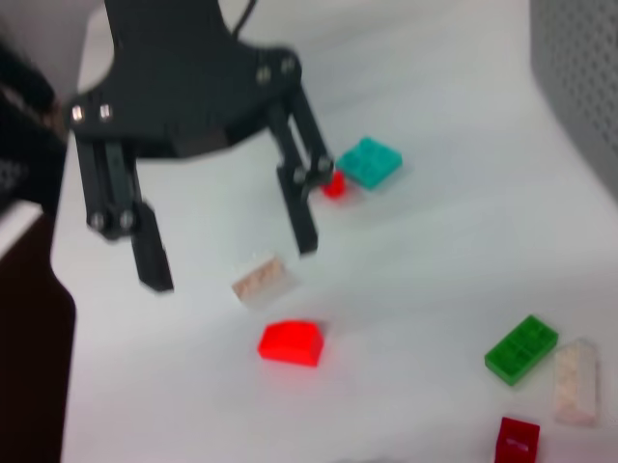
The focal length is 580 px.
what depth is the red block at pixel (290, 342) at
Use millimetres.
About 297 millimetres from the camera.

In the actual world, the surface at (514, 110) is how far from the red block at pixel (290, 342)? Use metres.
About 0.217 metres apart.

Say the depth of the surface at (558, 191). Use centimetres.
It's roughly 33.4 centimetres from the lens.

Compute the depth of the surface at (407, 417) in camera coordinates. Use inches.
About 10.7 inches from the camera.

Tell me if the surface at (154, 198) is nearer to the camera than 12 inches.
nope

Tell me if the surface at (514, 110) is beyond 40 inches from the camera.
nope

